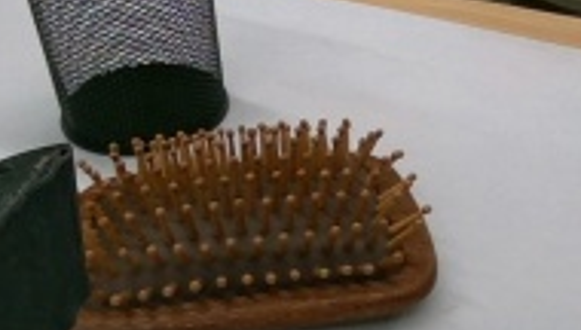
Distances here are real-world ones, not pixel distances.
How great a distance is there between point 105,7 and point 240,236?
4.40 inches

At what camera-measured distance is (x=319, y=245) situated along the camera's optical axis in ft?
0.713

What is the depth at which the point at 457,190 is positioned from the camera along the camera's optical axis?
271 millimetres

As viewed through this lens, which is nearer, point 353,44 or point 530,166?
point 530,166

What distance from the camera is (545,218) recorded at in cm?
25.4

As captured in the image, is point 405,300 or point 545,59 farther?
point 545,59

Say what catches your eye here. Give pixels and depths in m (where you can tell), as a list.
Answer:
- mesh cup (117, 22)
- brush (249, 233): 0.219 m

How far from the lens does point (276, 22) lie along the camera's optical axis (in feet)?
1.382

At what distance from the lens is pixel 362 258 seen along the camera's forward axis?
219 millimetres

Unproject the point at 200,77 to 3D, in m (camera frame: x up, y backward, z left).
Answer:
(0.040, -0.302, 0.041)

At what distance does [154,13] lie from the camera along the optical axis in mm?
270

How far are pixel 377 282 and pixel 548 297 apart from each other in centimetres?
5.8

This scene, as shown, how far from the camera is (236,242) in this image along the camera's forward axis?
0.711ft

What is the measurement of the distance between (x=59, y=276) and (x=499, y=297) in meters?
0.169

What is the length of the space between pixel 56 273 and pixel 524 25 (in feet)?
1.403

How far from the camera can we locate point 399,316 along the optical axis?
0.713ft

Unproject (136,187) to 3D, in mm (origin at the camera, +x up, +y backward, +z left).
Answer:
(-8, -237, 55)

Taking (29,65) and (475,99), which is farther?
(29,65)
